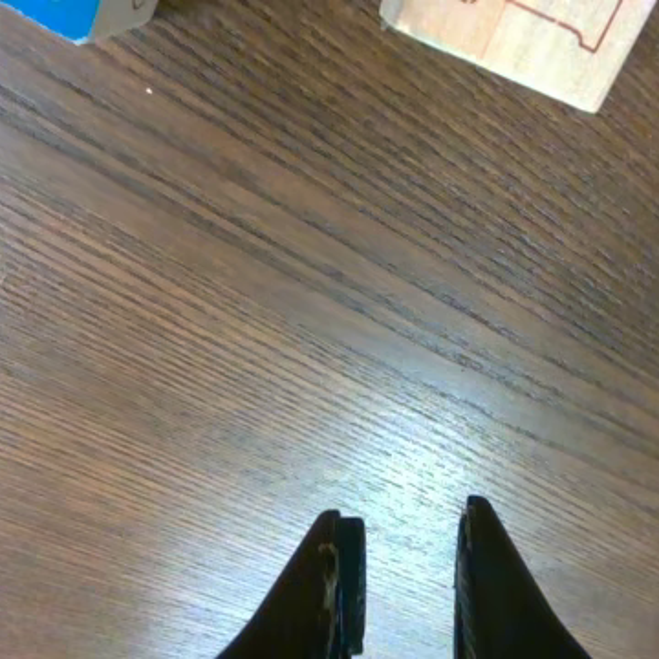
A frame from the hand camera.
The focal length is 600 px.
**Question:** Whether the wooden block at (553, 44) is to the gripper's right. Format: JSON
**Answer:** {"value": true}

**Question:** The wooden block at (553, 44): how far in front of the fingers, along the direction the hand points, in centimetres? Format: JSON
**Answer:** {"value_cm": 1.5}

